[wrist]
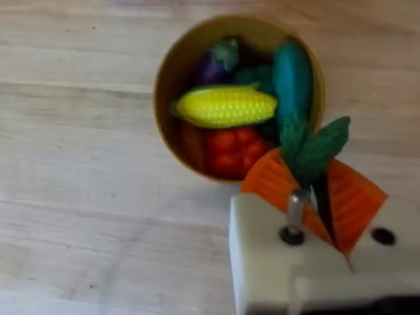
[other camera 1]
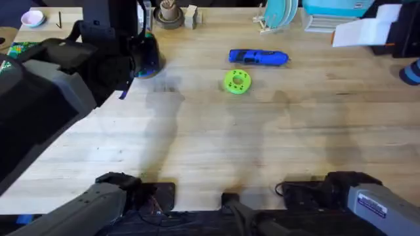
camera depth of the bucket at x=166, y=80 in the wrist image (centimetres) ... 29.7
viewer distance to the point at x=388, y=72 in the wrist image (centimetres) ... 36.2
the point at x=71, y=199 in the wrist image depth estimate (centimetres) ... 37.0
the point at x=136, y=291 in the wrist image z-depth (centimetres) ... 33.5
